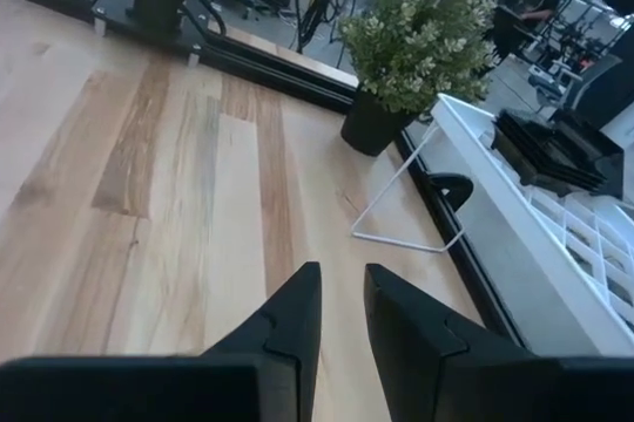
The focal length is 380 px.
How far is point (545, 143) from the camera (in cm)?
24.5
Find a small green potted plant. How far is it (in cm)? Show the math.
Position in the image: (419, 50)
Edge pixels: (358, 77), (481, 77)
Span in pixels = 481 − 358 = 123 px
Physical span ≈ 13.0 cm
Depth = focal length × physical span / span in pixels = 380 × 13.0 / 123 = 40.2 cm
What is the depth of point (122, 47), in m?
0.428
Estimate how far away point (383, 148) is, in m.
0.504
